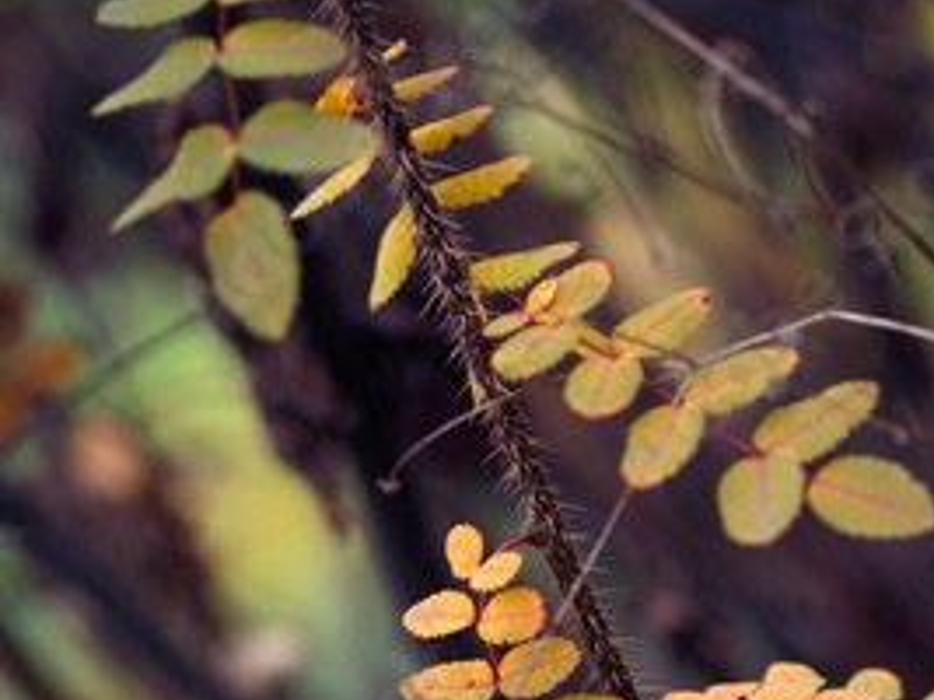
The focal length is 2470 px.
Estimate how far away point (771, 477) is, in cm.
32.4
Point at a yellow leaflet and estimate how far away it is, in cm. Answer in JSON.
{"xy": [872, 498], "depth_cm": 32.0}
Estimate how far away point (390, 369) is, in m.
0.524
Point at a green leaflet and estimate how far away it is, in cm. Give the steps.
Location: (257, 264)
Edge pixels: (243, 194), (271, 341)
Size in pixels = sqrt((271 - 243)^2 + (341 - 194)^2) = 150 px
Physical size: about 1.8 cm
Depth = focal length * physical size / size in pixels = 2470 * 1.8 / 150 = 29.6 cm
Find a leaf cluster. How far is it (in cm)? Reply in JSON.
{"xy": [239, 57], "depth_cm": 30.3}
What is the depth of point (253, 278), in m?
0.299
